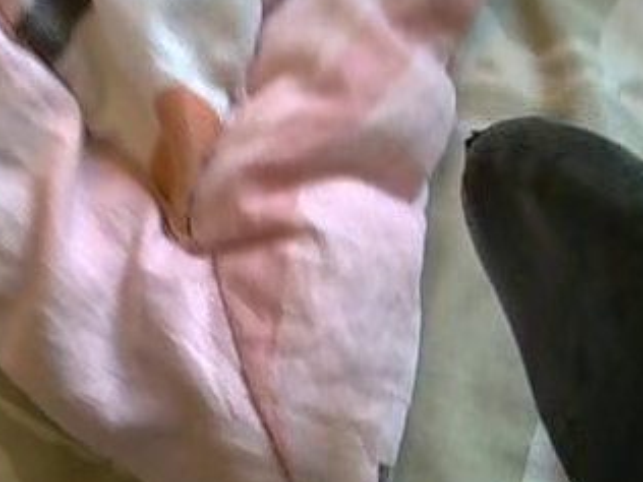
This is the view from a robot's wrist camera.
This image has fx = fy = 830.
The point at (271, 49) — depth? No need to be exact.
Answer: Its depth is about 0.15 metres.
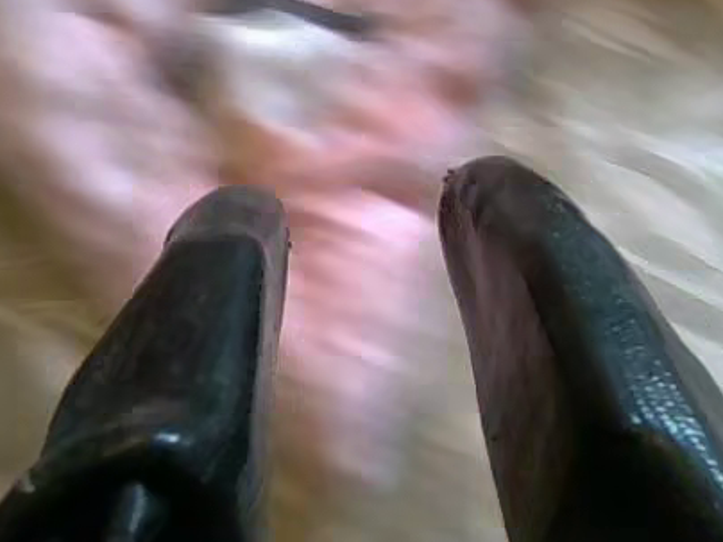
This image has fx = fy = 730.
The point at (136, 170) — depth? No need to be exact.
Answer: Its depth is about 0.17 metres.
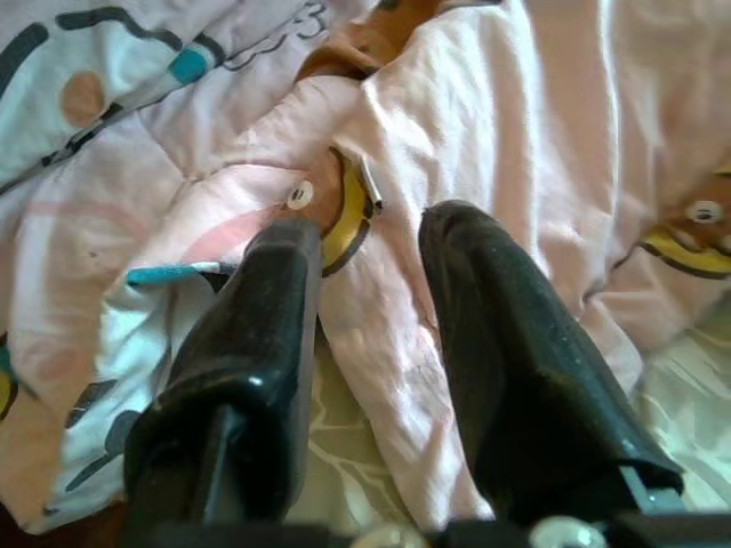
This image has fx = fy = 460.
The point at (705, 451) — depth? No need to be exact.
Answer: Its depth is about 0.21 metres.
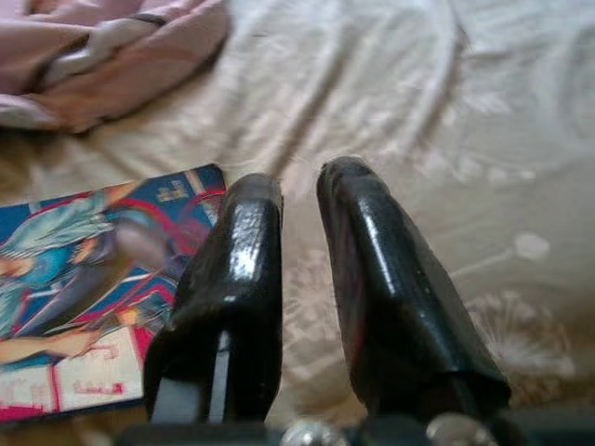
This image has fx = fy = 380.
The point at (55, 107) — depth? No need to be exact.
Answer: Its depth is about 0.32 metres.
